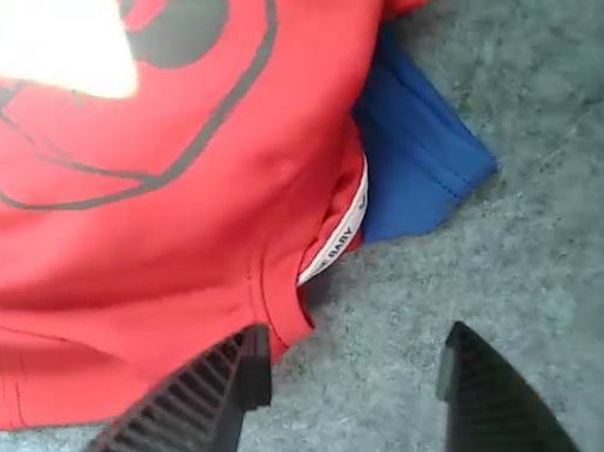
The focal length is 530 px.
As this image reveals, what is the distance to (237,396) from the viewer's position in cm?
11.4

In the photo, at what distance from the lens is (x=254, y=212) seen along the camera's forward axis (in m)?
0.165

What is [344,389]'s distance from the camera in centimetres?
22.2

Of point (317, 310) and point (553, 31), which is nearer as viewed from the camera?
point (553, 31)

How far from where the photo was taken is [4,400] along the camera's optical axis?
24.4 cm

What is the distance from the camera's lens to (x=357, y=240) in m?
0.198

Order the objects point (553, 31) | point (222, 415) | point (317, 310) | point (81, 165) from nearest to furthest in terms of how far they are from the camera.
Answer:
point (222, 415) < point (81, 165) < point (553, 31) < point (317, 310)

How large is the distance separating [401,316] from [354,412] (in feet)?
0.154

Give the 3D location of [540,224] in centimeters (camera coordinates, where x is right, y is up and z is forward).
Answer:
(8.8, 0.0, 19.9)

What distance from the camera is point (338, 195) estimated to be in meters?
0.180

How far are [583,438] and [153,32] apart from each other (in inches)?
8.41

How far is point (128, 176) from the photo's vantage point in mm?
158

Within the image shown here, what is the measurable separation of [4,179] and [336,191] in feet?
0.342

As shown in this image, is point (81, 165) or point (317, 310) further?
point (317, 310)

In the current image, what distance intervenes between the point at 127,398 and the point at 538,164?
0.619 ft

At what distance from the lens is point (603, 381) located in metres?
0.204

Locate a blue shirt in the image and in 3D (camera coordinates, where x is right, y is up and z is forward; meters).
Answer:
(419, 160), at (0.042, 0.023, 0.194)

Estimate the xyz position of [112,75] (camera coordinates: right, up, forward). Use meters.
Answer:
(-0.057, 0.045, 0.163)
